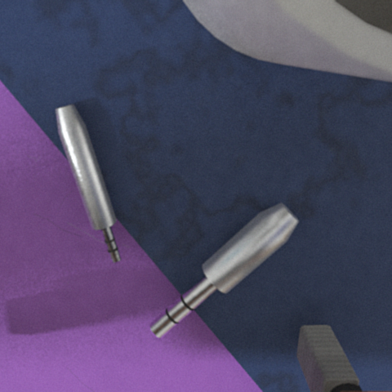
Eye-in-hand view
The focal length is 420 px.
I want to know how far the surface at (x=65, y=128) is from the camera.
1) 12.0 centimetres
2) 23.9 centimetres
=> 1
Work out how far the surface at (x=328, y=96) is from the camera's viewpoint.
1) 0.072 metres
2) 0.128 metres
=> 2
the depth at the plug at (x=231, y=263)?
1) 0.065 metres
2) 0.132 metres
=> 2
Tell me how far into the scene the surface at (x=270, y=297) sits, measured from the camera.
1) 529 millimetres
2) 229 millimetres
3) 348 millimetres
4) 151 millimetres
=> 4
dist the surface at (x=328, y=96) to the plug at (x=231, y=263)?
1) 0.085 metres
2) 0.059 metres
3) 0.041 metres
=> 2
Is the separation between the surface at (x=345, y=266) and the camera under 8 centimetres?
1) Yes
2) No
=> 2
